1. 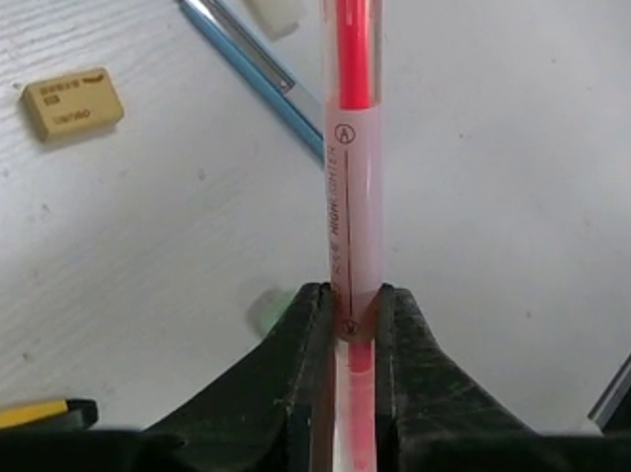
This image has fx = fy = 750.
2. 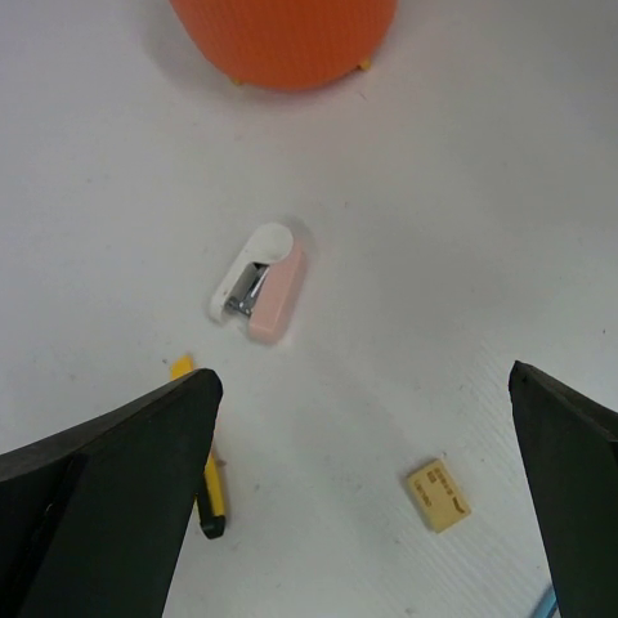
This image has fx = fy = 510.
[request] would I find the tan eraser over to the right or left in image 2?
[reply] right
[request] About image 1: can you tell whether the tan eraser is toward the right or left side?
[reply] left
